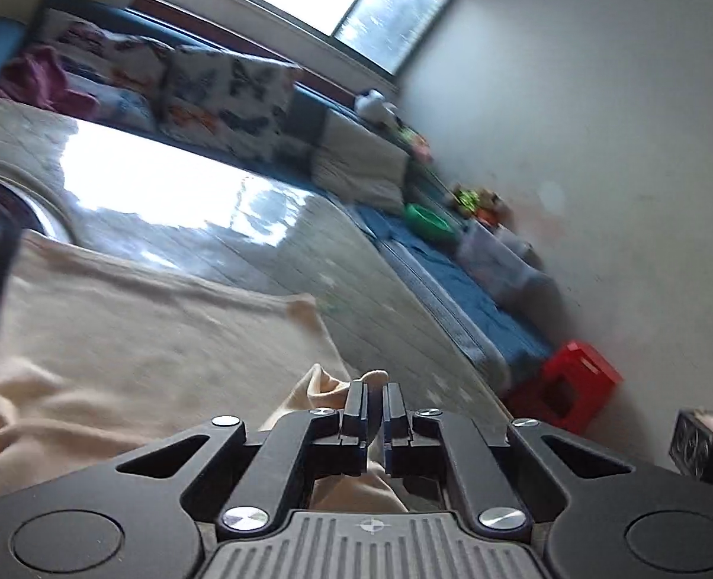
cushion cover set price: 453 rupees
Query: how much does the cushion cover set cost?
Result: 453 rupees
Query: Is pixel <131, 436> nearer to the point the photo was taken from than pixel <142, 118>?
Result: yes
Query: Give me the range from the camera to the red plastic crate at pixel <573, 390>. Use feet.
Result: 5.4
Query: Is the cream-coloured soft knit garment at pixel <147, 337> nearer the camera than pixel <93, 195>, or is it the reverse?
Result: cream-coloured soft knit garment at pixel <147, 337>
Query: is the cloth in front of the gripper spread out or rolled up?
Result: it's mostly spread out flat, with a few bunched-up folds near the gripper.
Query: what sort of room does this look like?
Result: a living room
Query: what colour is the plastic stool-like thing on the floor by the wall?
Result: red
